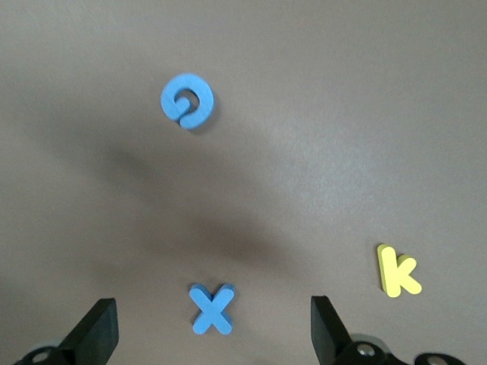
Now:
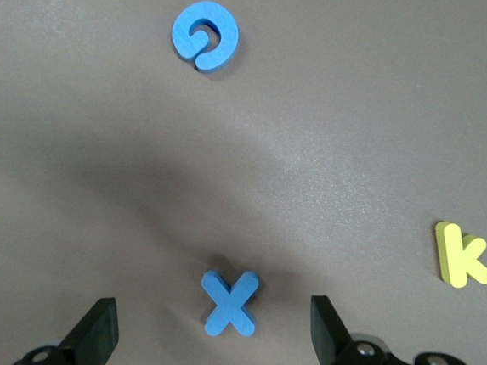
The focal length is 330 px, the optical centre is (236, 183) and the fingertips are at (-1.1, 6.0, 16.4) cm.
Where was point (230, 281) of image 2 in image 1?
[212, 292]
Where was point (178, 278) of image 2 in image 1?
[171, 290]
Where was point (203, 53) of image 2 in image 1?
[185, 115]
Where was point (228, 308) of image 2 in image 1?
[210, 313]
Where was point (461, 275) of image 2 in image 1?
[395, 287]
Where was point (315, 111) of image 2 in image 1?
[276, 158]
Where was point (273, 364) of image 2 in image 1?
[247, 355]
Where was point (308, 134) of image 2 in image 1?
[271, 175]
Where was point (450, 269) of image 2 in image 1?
[387, 283]
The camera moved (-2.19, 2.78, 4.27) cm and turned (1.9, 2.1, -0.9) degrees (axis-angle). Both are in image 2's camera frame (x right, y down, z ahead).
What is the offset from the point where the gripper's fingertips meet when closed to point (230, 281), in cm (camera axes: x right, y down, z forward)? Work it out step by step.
Same point in image 1: (212, 292)
Lens distortion: small
With the camera's turn undone = (212, 292) rotated by (-1.9, -2.1, 0.9) degrees = (198, 304)
Shift in x = 198 - 230 = -32 px
Pixels from centre = 198 - 236 = -38 px
Depth = (focal length * move right - pixels from centre * move ahead) / shift = (330 * (-2.19) - (-38) * 4.27) / (-32) = (-722.7 - (-162.26)) / (-32) = -560.44 / (-32) = 17.5 cm
Right of the camera = (x - centre x) * depth / focal length = (230 - 236) * 17.5 / 330 = -0.3 cm
Down from the camera = (y - centre y) * depth / focal length = (281 - 183) * 17.5 / 330 = 5.2 cm
From the fingertips = (right, down, depth) - fingertips = (-0.3, 5.2, 17.5) - (-1.1, 6.0, 16.4) = (0.8, -0.8, 1.1) cm
Between the fingers? maybe
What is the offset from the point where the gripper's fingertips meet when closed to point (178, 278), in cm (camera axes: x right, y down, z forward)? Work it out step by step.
Same point in image 1: (171, 290)
Lens distortion: small
With the camera's turn undone = (171, 290) rotated by (-1.9, -2.1, 0.9) degrees = (156, 302)
Shift in y = 302 - 278 = 24 px
Pixels from centre = 302 - 183 = 119 px
Depth = (focal length * move down - pixels from centre * move ahead) / shift = (330 * 2.78 - 119 * 4.27) / 24 = (917.4 - 508.13) / 24 = 409.27 / 24 = 17.1 cm
Right of the camera = (x - centre x) * depth / focal length = (178 - 236) * 17.1 / 330 = -3.0 cm
Down from the camera = (y - centre y) * depth / focal length = (278 - 183) * 17.1 / 330 = 4.9 cm
From the fingertips = (right, down, depth) - fingertips = (-3.0, 4.9, 17.1) - (-1.1, 6.0, 16.4) = (-1.9, -1.1, 0.7) cm
Between the fingers? maybe
